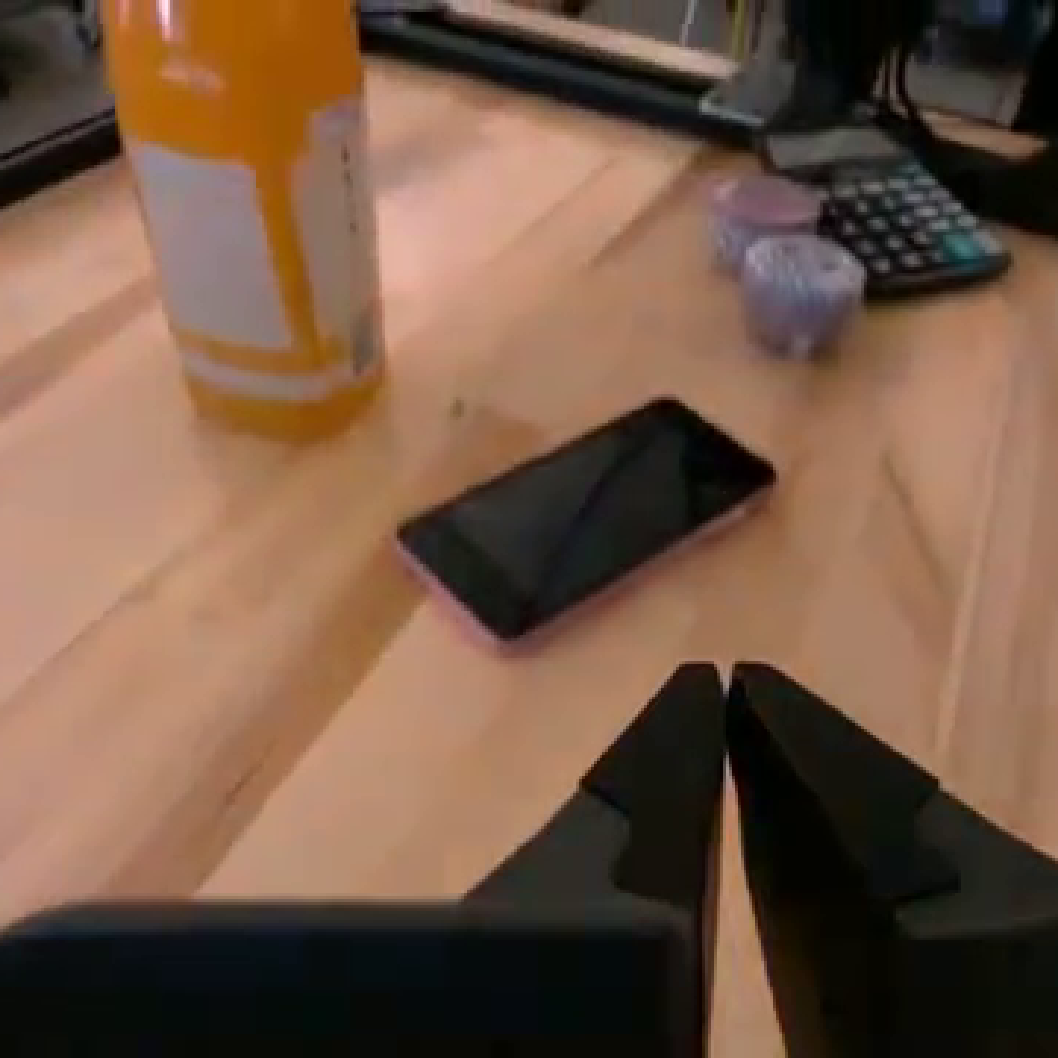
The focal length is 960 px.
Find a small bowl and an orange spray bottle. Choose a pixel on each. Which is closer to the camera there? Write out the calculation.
Small bowl: pixel (794, 280), depth ≈ 49.4 cm
Orange spray bottle: pixel (254, 207), depth ≈ 34.2 cm
Compare the depths: 34.2 < 49.4
Closer: orange spray bottle
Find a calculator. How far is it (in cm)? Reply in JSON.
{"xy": [912, 218], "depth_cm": 62.9}
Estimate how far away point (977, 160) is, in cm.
67.4
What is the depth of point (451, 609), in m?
0.358
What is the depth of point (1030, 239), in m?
0.693
